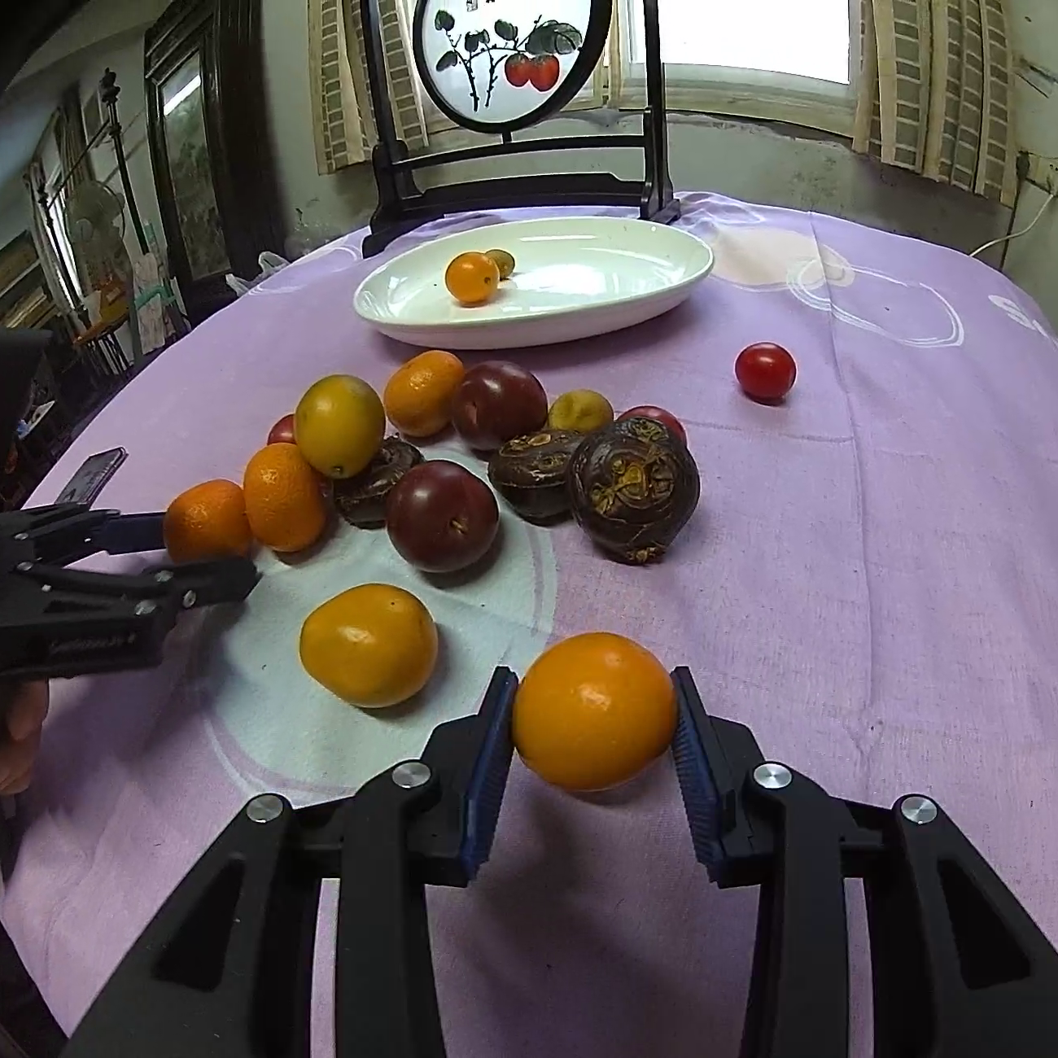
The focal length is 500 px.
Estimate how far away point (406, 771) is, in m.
0.074
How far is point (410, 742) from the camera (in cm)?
13.4
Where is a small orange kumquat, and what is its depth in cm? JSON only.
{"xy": [595, 710], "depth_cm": 9.5}
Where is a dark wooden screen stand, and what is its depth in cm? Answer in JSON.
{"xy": [509, 187], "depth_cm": 45.9}
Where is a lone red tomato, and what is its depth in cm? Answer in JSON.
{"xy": [765, 372], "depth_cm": 22.1}
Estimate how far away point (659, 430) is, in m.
0.160
